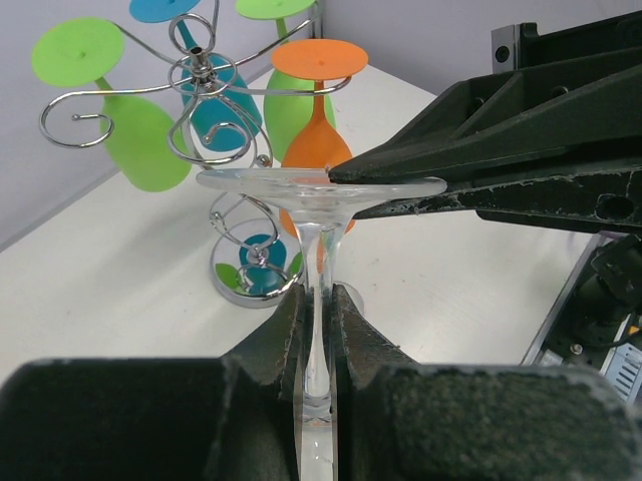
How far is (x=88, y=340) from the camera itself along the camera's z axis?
21.07 inches

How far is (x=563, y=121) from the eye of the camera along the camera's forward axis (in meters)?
0.108

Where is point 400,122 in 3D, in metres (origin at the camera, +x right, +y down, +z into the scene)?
(0.153, -0.236, 0.758)

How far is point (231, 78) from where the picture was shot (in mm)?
328

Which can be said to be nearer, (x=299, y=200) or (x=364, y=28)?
(x=299, y=200)

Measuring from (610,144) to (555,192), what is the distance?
0.019 m

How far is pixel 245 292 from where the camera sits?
0.552 metres

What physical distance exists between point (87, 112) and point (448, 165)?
2.262 feet

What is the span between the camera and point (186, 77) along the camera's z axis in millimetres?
332

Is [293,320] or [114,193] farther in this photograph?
[114,193]

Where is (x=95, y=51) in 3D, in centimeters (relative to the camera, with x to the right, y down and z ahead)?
(-18.7, -16.0, 32.2)

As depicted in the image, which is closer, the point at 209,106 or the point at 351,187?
the point at 351,187

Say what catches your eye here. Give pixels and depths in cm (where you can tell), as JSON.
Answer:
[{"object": "rack", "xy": [204, 70], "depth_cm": 31.9}, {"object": "clear wine glass", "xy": [301, 184]}]

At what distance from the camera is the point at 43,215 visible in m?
0.658

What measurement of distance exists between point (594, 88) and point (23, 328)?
0.680 m

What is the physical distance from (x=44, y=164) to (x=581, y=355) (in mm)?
836

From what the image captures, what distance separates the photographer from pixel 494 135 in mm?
113

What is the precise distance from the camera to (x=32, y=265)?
0.603 meters
